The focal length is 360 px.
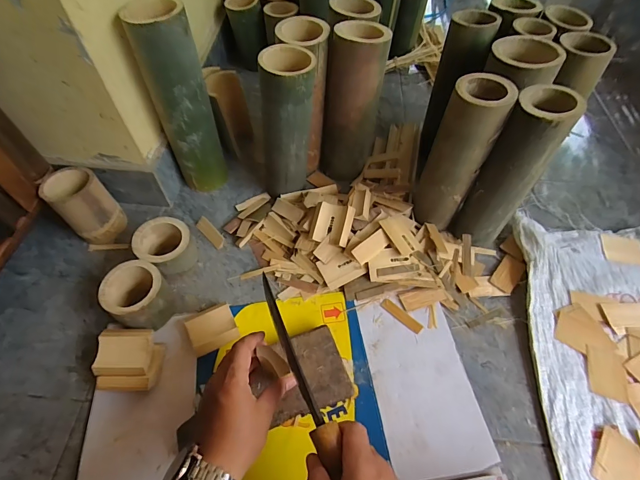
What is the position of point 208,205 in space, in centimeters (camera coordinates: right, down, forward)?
(-22.7, -7.1, 72.2)

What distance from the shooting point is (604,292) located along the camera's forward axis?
0.619 metres

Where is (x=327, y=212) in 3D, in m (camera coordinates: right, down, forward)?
(0.014, -0.050, 0.634)

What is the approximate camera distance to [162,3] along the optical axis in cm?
51.9

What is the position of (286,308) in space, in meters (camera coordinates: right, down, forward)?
(-0.056, 0.114, 0.591)

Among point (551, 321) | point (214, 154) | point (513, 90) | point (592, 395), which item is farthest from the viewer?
point (214, 154)

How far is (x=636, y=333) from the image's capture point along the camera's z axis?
22.72 inches

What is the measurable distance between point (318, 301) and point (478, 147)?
0.341 meters

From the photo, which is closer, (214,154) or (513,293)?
(513,293)

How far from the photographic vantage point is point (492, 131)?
0.497 metres

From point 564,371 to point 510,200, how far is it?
26.7 centimetres

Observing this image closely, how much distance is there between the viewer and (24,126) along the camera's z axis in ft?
1.954

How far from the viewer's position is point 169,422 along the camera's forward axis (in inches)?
19.28

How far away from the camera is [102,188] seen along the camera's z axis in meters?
0.622

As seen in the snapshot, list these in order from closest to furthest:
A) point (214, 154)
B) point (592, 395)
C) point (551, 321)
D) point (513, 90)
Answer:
point (513, 90), point (592, 395), point (551, 321), point (214, 154)

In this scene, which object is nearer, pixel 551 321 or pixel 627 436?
pixel 627 436

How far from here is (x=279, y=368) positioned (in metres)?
0.431

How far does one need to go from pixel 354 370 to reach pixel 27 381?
493mm

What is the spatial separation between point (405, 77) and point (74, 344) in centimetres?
99.5

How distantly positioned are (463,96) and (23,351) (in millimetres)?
754

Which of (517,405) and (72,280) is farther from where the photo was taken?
(72,280)

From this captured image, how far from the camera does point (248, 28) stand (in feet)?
2.947

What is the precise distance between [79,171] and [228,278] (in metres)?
0.317
